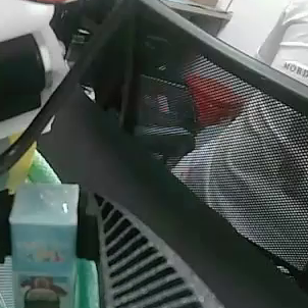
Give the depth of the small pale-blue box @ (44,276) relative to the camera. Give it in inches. 4.9 inches
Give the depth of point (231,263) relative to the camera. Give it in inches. 18.5 inches
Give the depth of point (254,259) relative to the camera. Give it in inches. 19.4 inches
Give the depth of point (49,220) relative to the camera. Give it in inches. 4.6 inches
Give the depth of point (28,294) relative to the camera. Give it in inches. 5.0 inches
